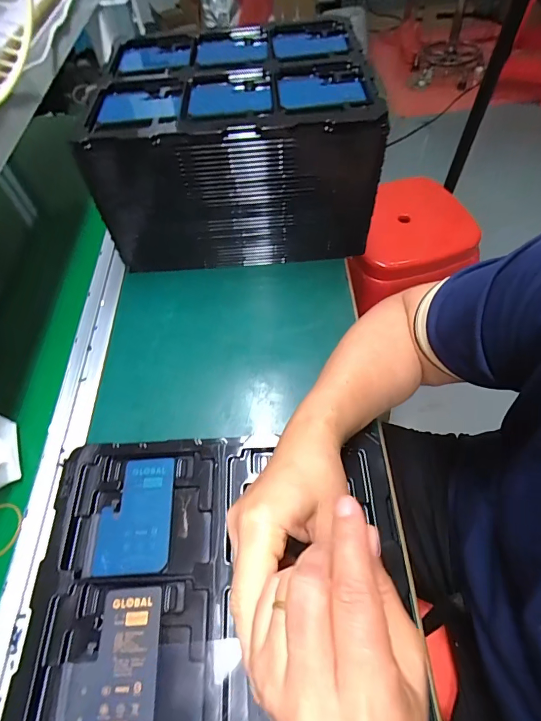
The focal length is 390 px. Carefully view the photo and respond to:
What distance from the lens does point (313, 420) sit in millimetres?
275

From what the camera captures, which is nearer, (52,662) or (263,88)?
(52,662)

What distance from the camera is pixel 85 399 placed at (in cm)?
42.8

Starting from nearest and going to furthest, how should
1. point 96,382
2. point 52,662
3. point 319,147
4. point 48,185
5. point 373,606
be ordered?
point 373,606 → point 52,662 → point 319,147 → point 96,382 → point 48,185

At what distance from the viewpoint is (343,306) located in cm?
48.4

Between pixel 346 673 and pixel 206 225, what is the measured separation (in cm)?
43.9

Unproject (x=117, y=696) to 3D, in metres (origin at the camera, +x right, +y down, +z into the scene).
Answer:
(-0.104, 0.229, 0.265)

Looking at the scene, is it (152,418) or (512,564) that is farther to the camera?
(152,418)

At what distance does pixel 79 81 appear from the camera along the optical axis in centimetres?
71.9

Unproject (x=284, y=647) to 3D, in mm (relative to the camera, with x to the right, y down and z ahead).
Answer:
(6, 117, 158)

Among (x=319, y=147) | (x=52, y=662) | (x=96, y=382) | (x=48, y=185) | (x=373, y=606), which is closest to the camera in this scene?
(x=373, y=606)

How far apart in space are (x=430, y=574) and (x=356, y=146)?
19.36 inches

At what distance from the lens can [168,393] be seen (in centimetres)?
42.6

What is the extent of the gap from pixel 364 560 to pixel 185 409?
0.28m

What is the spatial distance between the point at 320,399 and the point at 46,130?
0.86m

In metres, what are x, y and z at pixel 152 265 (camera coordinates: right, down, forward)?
(-0.158, -0.127, 0.519)

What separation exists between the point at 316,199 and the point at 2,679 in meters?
0.52

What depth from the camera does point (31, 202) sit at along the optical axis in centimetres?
90.1

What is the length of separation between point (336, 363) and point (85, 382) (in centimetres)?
28.8

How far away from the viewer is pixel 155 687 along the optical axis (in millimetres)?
268

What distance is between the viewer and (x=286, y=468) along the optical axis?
24.3 cm

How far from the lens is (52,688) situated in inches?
10.59
